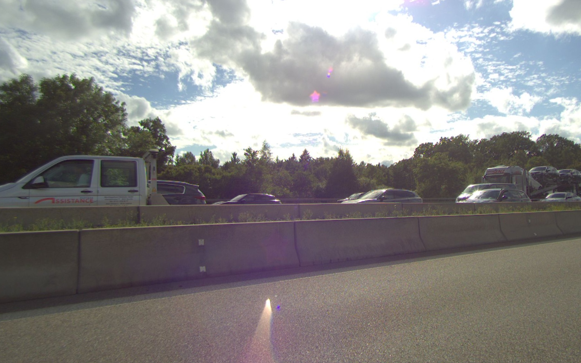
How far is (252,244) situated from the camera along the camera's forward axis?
611cm

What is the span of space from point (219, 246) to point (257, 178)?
29.9m

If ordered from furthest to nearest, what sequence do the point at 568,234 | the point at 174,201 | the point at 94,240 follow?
the point at 568,234 → the point at 174,201 → the point at 94,240

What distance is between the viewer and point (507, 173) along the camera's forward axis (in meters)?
28.8

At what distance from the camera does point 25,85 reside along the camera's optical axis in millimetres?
32430

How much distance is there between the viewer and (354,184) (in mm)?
43639

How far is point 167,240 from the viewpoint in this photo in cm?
541

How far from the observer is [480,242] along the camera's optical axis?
29.3 feet

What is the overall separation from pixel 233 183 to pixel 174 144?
37355 millimetres

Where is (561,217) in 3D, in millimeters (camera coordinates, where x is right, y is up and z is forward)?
(9868, -1270, 12004)

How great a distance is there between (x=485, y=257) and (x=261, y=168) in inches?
1161

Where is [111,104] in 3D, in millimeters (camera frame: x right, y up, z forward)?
(-17596, 7262, 33986)

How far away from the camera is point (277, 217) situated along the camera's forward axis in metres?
7.30

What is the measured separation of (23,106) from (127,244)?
2881cm

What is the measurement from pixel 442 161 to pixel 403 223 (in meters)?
51.8

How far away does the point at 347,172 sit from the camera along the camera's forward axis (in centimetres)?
4327

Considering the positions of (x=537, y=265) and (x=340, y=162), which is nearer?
(x=537, y=265)

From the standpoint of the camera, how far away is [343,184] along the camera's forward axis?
43.1m

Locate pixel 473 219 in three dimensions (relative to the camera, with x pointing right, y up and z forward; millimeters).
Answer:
(5167, -1034, 9397)

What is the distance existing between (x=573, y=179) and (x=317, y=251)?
4164cm

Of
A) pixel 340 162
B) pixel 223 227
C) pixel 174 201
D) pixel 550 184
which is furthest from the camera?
pixel 340 162

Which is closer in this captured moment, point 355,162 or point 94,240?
point 94,240
